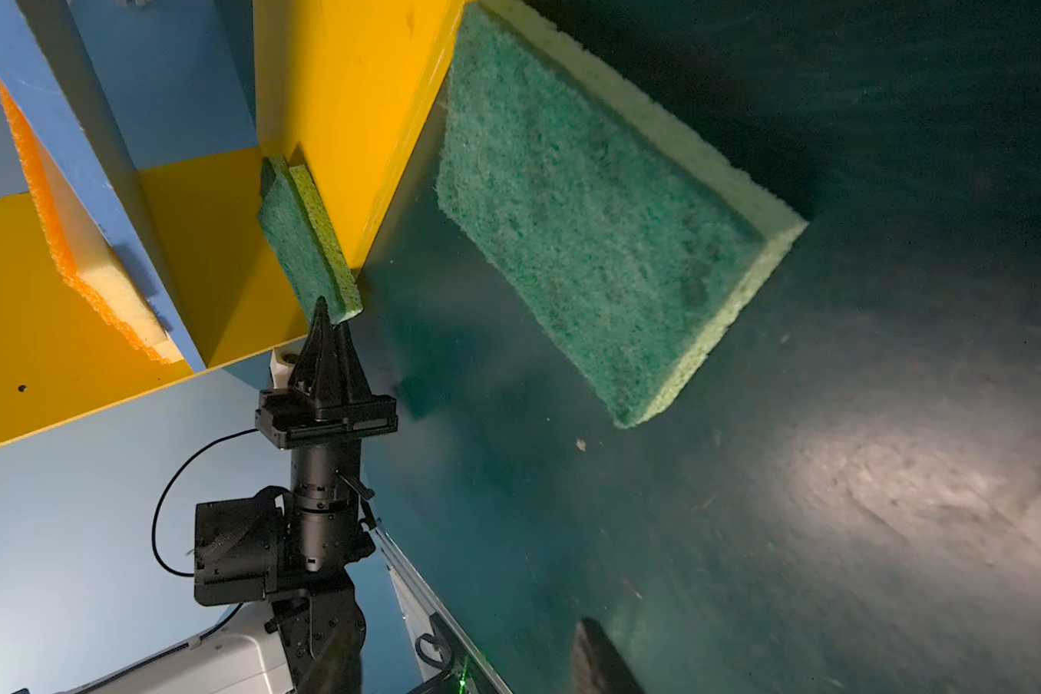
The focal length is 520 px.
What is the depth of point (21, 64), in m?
0.133
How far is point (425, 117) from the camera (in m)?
0.240
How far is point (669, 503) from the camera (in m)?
0.180
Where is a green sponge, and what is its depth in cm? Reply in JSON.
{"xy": [638, 237], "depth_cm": 12.8}
